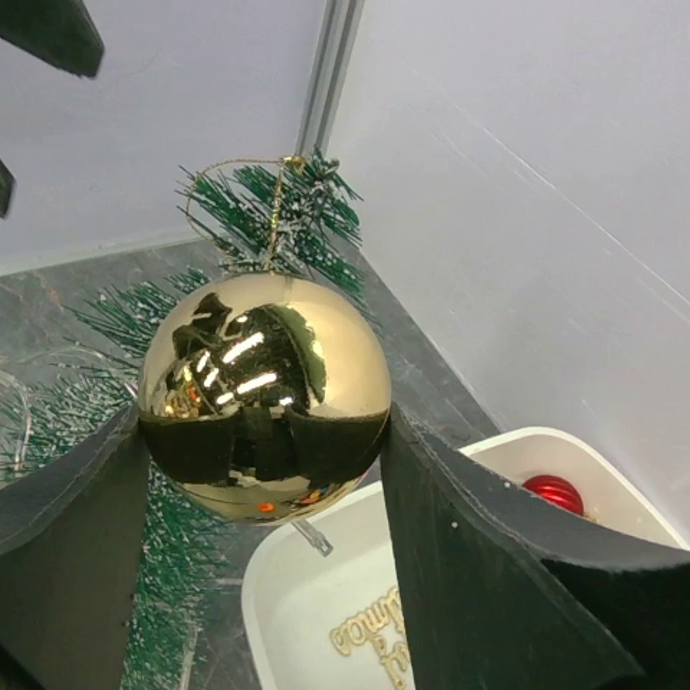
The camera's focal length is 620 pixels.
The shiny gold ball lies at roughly 4.9 inches from the camera.
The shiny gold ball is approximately 2.1 inches in width.
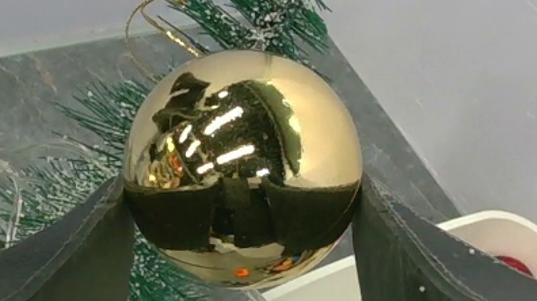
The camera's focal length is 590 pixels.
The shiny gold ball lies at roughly 4.9 inches from the camera.
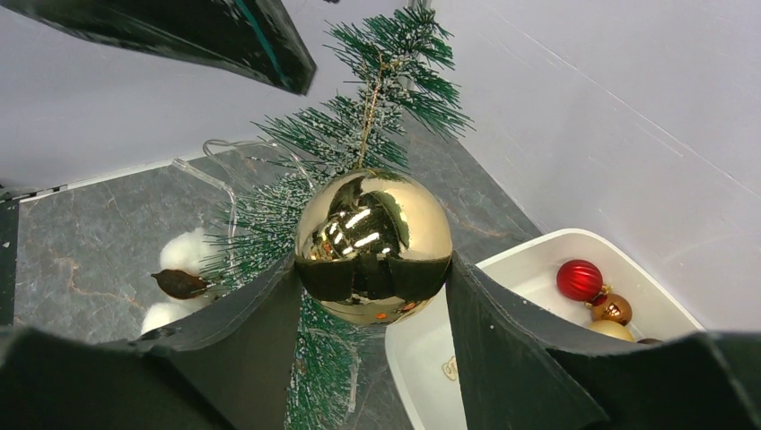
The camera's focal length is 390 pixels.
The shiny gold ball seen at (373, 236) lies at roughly 4.9 inches from the camera.
